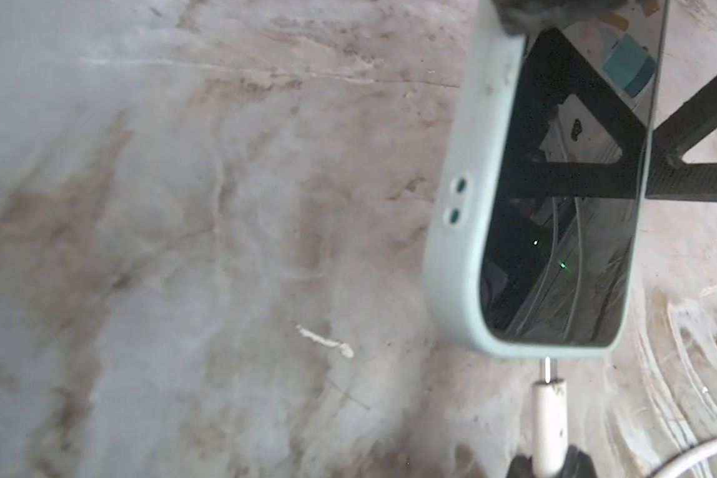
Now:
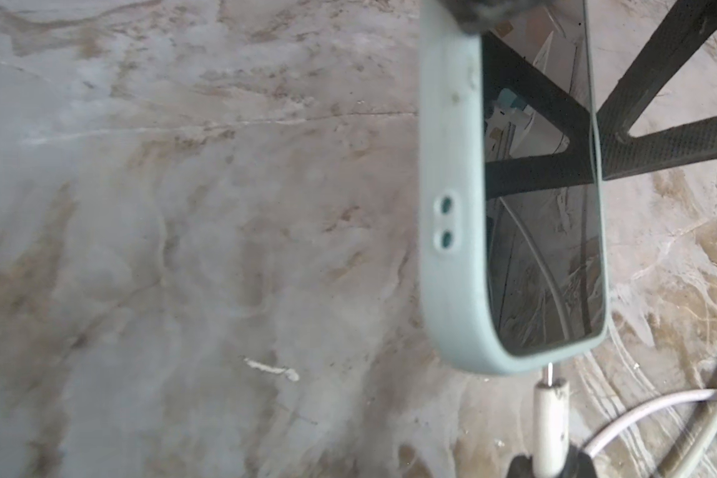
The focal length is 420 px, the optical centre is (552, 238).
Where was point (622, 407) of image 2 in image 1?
[691, 435]
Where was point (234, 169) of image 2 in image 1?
[299, 121]
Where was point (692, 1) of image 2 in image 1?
moved
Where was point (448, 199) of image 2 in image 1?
moved
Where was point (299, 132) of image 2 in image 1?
[368, 92]
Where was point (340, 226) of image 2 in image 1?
[404, 196]
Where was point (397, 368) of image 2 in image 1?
[457, 358]
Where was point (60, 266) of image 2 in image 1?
[109, 197]
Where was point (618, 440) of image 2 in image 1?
[688, 472]
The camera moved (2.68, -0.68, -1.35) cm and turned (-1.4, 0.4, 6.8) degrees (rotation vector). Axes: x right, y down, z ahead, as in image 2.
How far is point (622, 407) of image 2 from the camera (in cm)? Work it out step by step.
Same point in image 1: (691, 435)
Lens distortion: small, but non-square pixels can throw off triangulation
Depth by eye: about 16.0 cm
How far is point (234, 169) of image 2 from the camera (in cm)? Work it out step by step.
Same point in image 1: (299, 121)
Lens distortion: small
Corrected for the turn = (299, 121) rotated by (1.4, -0.4, -6.8) degrees = (281, 141)
Disparity in x = 281 - 234 = 47 px
Pixels from centre = 281 - 552 = -271 px
Depth = (focal length * move right - pixels from centre * move ahead) / disparity = (420 * 2.68 - (-271) * (-1.35)) / 47 = (1125.6 - 365.85) / 47 = 759.75 / 47 = 16.2 cm
